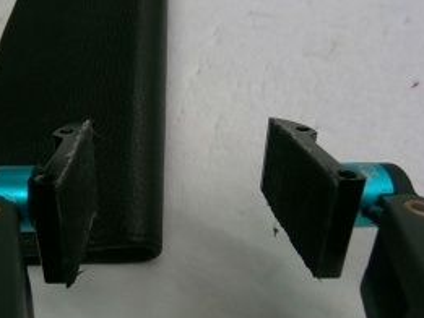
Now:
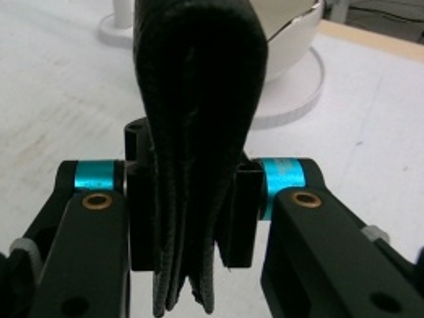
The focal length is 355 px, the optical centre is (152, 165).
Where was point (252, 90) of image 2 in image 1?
on the gripper
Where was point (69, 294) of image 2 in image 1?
on the gripper
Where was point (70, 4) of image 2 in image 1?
out of view
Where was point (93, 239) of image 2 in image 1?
on the gripper
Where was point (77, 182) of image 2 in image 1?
on the gripper
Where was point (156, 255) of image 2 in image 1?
on the gripper
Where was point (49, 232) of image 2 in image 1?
on the gripper
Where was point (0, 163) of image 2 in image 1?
out of view
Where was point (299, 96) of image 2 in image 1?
out of view
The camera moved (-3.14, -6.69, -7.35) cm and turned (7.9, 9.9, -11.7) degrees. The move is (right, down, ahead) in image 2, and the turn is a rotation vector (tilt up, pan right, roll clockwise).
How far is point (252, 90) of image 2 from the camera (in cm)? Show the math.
Match in image 1: it moves with the camera, so can't triangulate
Depth by eye ≈ 5.7 cm
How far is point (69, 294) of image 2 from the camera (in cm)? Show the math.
Match in image 1: it moves with the camera, so can't triangulate
Depth by eye ≈ 5.3 cm
